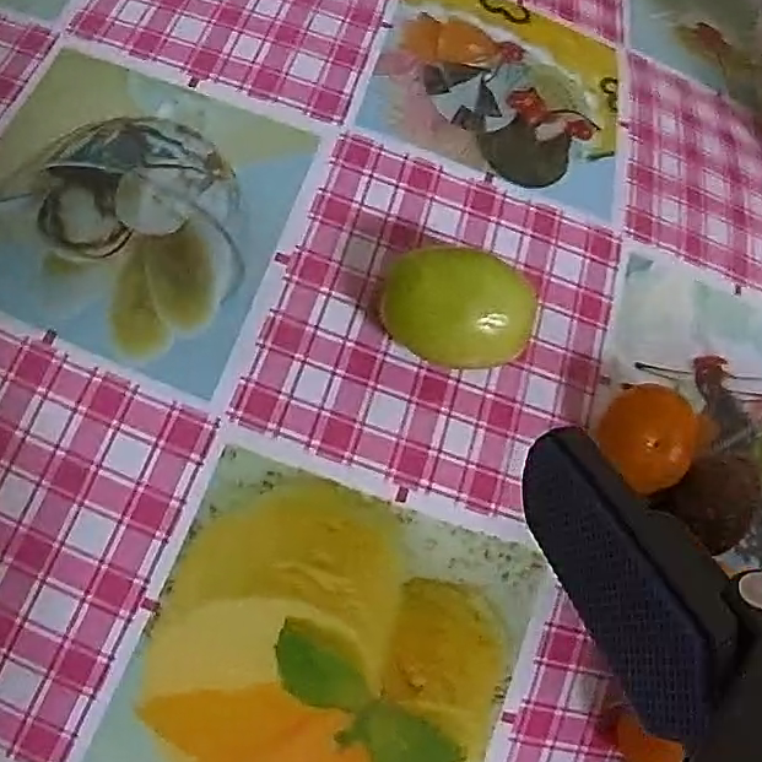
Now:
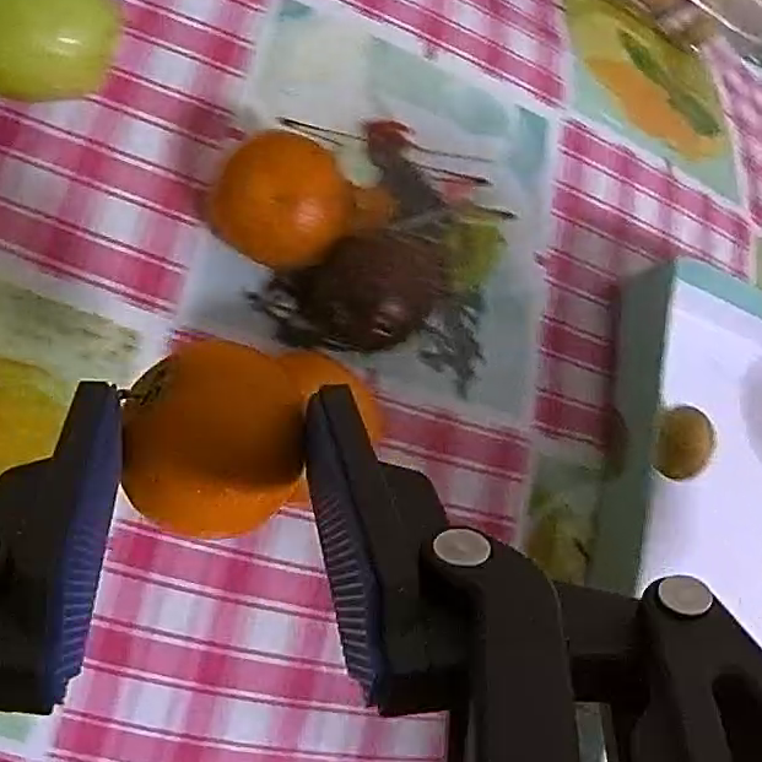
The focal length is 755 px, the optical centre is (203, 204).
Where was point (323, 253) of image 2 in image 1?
[679, 481]
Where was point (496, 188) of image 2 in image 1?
out of view
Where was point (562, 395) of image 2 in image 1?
out of view
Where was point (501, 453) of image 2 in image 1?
out of view
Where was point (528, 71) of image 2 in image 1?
out of view
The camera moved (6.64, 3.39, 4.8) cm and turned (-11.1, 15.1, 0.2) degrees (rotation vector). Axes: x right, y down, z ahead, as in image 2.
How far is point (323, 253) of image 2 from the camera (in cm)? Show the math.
Same point in image 1: (679, 481)
Lens distortion: too large to triangulate
Estimated depth ≈ 19.9 cm
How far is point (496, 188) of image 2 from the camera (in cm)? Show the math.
Same point in image 1: out of view, so can't triangulate
Estimated depth ≈ 24.9 cm
